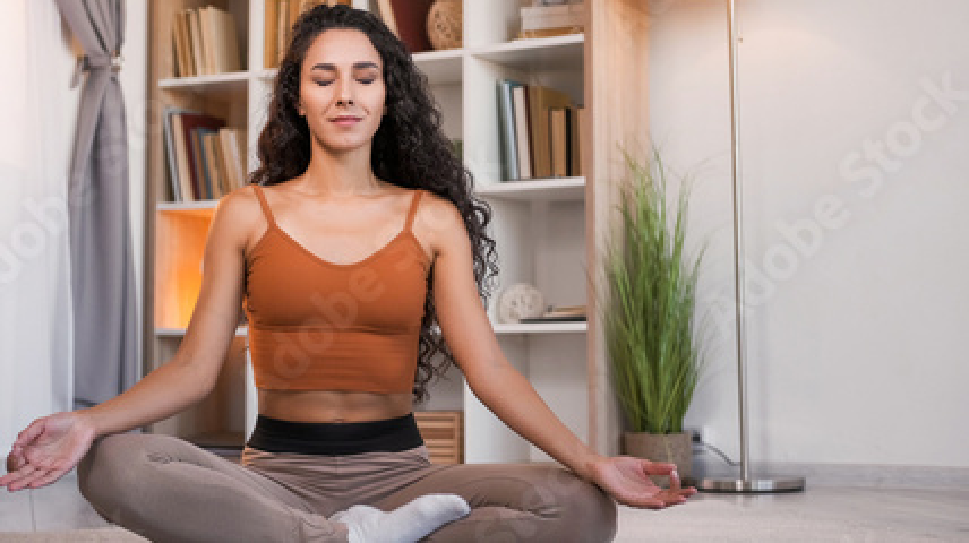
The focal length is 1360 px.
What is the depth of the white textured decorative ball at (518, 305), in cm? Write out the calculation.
Endpoints: (496, 304), (546, 304)
Real size ≈ 14.8 cm
Size in pixels = 546 - 496 = 50 px
Distance = focal length × real size / size in pixels = 1360 × 14.8 / 50 = 402.6 cm
